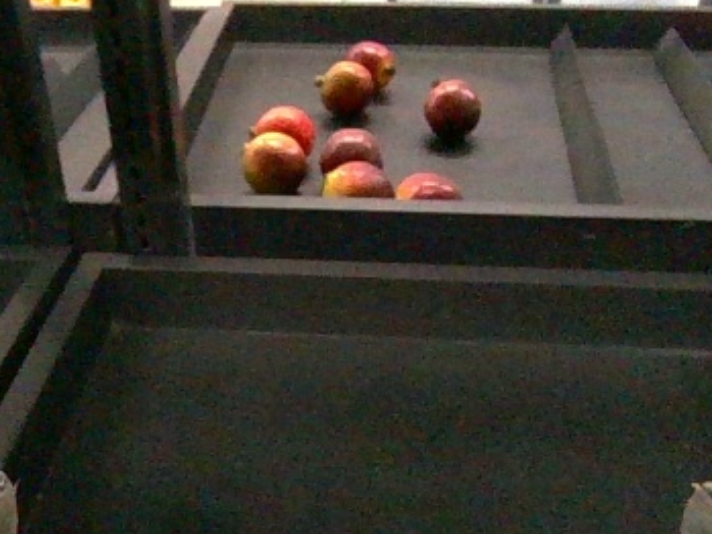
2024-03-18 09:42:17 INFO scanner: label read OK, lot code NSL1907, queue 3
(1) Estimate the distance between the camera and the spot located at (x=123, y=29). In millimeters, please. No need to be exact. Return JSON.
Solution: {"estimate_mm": 704}
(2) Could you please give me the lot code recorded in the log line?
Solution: NSL1907
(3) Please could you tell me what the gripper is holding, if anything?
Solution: Nothing
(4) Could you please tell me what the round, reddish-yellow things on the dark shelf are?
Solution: Fruit, probably mangoes
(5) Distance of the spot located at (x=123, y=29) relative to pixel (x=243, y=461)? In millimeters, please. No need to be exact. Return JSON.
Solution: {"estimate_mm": 386}
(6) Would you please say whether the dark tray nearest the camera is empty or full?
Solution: Empty
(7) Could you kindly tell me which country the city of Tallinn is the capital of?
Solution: Estonia
